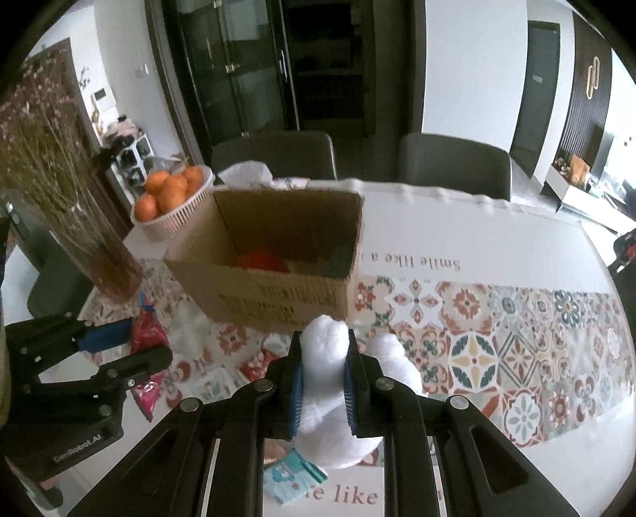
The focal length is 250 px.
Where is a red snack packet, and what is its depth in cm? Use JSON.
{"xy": [149, 333], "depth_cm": 12.0}
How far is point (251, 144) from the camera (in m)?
0.595
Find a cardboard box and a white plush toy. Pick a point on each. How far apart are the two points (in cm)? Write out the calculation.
Cardboard box: pixel (303, 227), depth ≈ 36.2 cm
White plush toy: pixel (325, 442), depth ≈ 8.4 cm
Gap in the image plane ≈ 14.2 cm
Depth gap = 36.2 - 8.4 = 27.8 cm
Distance = √(gap in the image plane² + depth gap²) = √(14.2² + 27.8²) = 31.2 cm
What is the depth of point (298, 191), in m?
0.318
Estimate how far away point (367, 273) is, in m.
0.408
